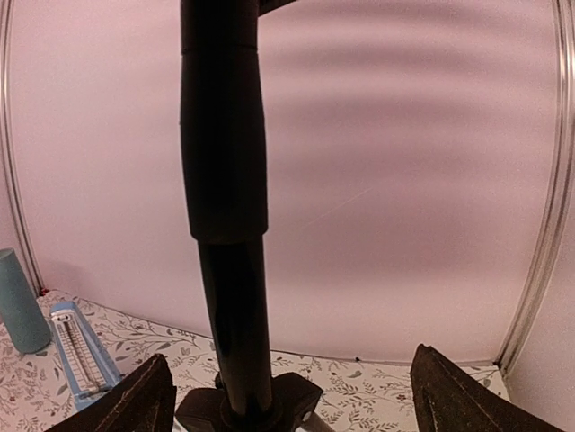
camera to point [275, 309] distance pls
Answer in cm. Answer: 52.3
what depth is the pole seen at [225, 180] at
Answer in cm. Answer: 7.1
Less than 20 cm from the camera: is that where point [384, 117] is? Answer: no
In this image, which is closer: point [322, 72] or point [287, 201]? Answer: point [322, 72]
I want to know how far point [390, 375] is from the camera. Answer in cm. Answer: 46.0
